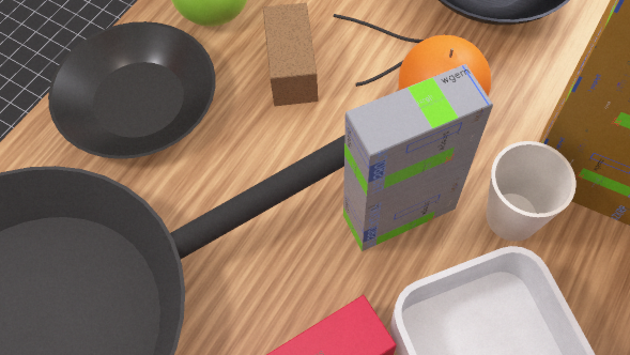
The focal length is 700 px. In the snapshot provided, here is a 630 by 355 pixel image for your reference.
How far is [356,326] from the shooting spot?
52.7 centimetres

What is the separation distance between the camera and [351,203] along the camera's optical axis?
55.0 cm

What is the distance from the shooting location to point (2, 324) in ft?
1.866

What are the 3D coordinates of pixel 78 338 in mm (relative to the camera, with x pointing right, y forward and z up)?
(-180, 562, -123)

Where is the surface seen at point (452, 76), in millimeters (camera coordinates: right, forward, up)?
(92, 460, 67)

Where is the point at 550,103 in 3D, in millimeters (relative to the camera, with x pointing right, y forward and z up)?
(222, 648, 70)

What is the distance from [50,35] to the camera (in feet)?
4.939

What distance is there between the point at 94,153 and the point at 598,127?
40.8 cm

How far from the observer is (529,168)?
569 mm

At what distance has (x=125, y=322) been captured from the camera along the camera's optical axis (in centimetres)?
56.6

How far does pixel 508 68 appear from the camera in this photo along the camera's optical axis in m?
0.666

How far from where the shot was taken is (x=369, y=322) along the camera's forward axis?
529 mm

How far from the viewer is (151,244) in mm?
575
